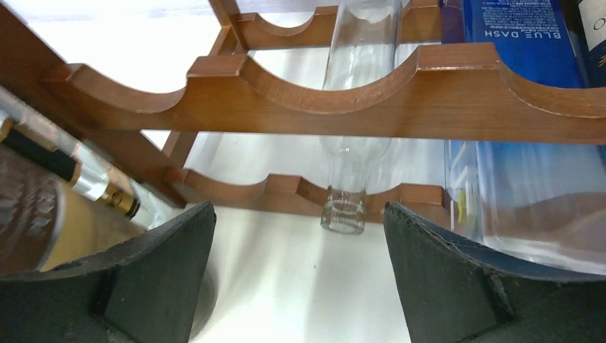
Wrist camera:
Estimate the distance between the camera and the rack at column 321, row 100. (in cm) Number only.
14.0
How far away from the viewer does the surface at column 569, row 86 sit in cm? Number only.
16.9
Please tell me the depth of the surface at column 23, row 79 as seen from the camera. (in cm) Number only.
15.5
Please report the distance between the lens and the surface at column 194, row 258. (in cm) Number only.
11.9
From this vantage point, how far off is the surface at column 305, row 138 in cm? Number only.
29.6
